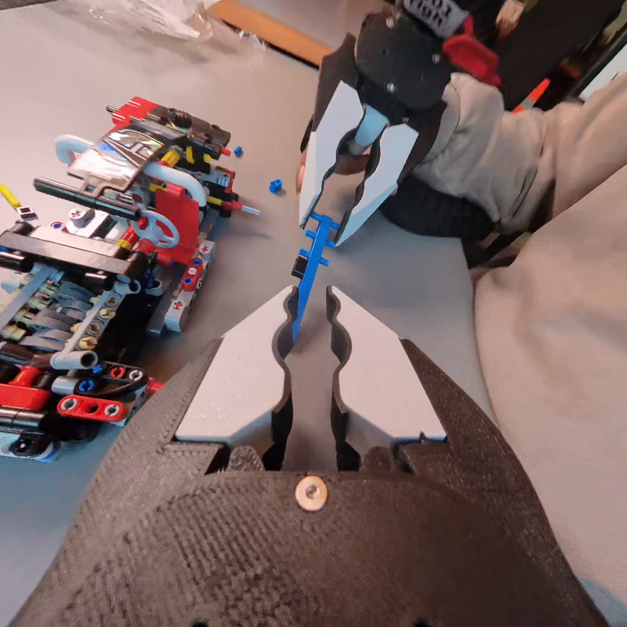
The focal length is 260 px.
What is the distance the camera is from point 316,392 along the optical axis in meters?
0.170

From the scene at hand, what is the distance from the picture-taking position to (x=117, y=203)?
121mm

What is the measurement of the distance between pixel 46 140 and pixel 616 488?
457mm

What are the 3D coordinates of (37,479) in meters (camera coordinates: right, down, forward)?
(-0.119, 0.072, 0.114)

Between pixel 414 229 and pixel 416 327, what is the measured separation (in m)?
0.129

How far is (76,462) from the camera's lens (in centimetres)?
12.0

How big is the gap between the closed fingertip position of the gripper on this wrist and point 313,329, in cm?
5.0

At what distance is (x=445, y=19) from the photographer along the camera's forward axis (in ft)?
0.566

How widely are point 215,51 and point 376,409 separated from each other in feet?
1.885

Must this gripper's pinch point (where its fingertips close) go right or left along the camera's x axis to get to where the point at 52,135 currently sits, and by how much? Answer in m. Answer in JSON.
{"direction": "left", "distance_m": 0.219}

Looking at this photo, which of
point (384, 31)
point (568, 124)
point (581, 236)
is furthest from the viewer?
point (568, 124)

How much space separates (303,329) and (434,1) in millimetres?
225

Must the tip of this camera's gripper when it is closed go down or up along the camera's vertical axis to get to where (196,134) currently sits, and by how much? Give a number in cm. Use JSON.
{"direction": "up", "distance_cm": 11.4}

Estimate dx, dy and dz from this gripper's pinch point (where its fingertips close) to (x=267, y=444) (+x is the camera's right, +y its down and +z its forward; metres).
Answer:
(-0.013, 0.050, -0.080)

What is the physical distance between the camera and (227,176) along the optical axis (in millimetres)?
223

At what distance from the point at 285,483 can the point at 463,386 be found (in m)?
0.201

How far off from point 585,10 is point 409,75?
1061 mm

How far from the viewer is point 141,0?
29.9 cm

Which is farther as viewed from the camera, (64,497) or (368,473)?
(64,497)

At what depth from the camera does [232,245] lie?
0.215m

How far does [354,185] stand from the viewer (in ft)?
1.054

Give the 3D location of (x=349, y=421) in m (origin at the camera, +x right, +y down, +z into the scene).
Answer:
(0.010, 0.029, 0.070)

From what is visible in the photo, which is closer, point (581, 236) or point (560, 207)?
point (581, 236)

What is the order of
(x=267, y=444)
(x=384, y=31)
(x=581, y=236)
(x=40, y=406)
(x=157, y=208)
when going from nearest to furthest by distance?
1. (x=267, y=444)
2. (x=40, y=406)
3. (x=157, y=208)
4. (x=384, y=31)
5. (x=581, y=236)

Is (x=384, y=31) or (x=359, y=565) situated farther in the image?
(x=384, y=31)

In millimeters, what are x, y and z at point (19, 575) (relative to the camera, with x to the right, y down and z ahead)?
(-111, 99, 99)

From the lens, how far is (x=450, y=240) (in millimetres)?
319
